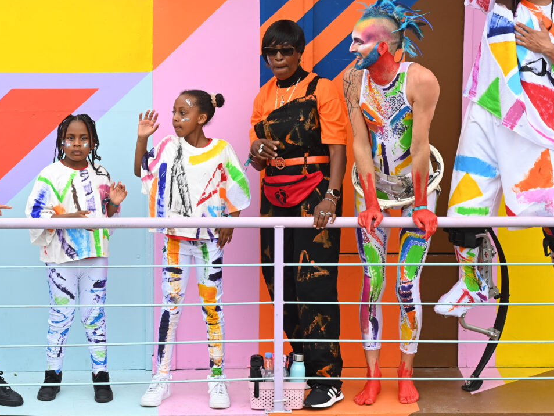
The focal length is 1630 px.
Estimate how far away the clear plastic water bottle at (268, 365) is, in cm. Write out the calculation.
Edge pixels: (267, 352), (269, 381)
Actual span ≈ 15.2 cm
Span in pixels = √((269 - 267)² + (381 - 352)²) = 29 px
Depth = focal length · actual span / span in pixels = 1630 · 15.2 / 29 = 854.3 cm
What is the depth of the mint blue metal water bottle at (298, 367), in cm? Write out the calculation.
Edge pixels: (297, 352), (297, 382)
Actual span ≈ 14.3 cm
Span in pixels = 382 - 352 = 30 px
Depth = focal length · actual span / span in pixels = 1630 · 14.3 / 30 = 777.0 cm
